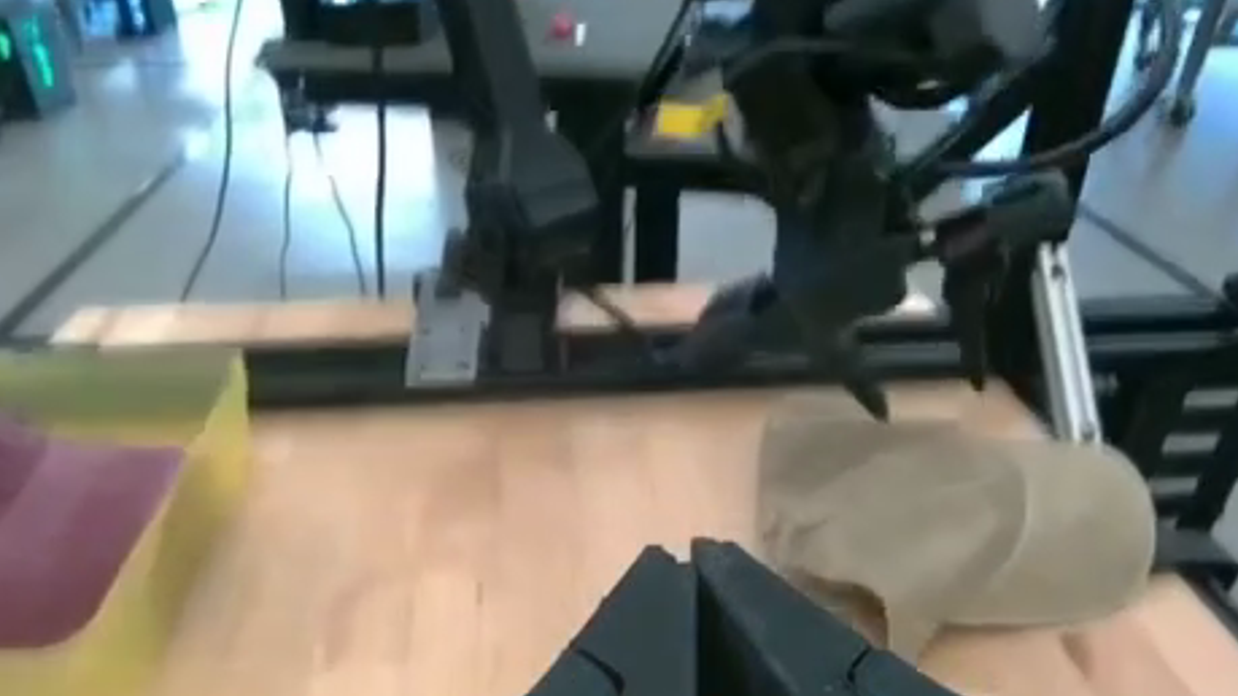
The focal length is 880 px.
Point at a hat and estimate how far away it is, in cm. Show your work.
Pixel: (937, 524)
Edge pixels: (760, 506), (1144, 580)
Apparent span = √((1144 - 760)² + (580 - 506)²) = 391 px
Real span ≈ 20.7 cm
Distance = focal length · real span / apparent span = 880 · 20.7 / 391 = 46.6 cm
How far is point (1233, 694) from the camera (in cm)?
41.3
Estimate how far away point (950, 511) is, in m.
0.45
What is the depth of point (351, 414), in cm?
61.5
